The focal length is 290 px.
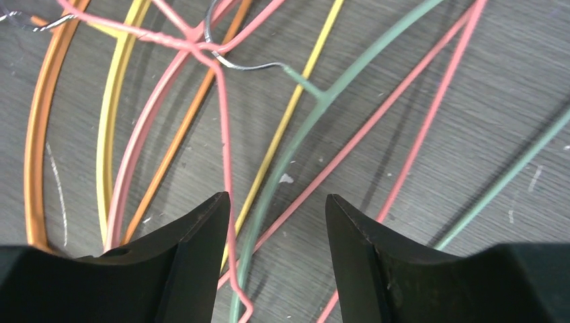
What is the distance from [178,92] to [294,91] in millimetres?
81

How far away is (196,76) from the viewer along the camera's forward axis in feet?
0.66

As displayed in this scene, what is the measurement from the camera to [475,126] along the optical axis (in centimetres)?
17.8

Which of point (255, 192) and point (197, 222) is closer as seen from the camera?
point (197, 222)

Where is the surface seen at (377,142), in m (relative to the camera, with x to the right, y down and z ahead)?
(0.062, -0.015, 0.187)

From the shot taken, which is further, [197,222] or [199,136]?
[199,136]

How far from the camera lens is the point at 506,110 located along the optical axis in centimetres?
17.5

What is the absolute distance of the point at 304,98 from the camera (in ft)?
0.63

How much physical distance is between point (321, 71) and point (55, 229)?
0.759ft

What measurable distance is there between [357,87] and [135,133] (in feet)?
0.51

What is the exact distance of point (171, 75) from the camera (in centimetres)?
19.8

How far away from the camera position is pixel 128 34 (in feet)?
0.58

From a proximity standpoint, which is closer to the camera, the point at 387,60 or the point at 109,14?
the point at 387,60

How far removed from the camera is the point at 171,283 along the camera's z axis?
0.07 meters

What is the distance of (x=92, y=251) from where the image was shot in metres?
0.22

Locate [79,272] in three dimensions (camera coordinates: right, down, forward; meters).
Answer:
(-0.031, 0.016, 0.044)

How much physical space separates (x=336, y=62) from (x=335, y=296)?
0.16m
